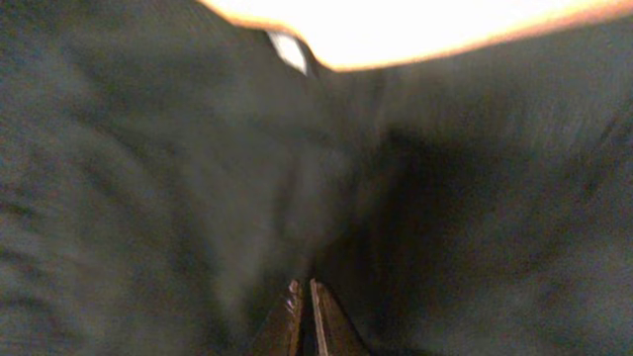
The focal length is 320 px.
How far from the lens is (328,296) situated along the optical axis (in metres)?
0.08
